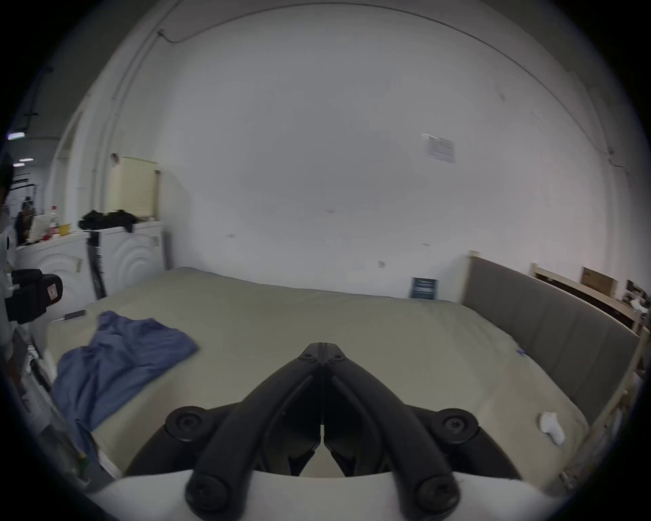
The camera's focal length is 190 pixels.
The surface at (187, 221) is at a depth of 47.3 inches.
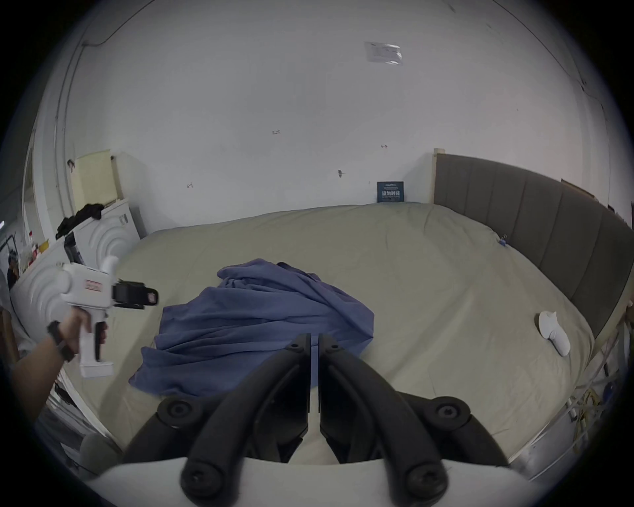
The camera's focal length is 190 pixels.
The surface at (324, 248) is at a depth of 23.9 inches.
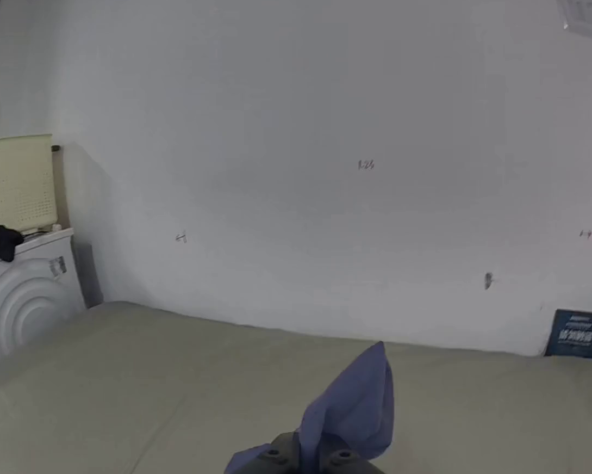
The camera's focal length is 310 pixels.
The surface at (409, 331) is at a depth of 31.8 inches.
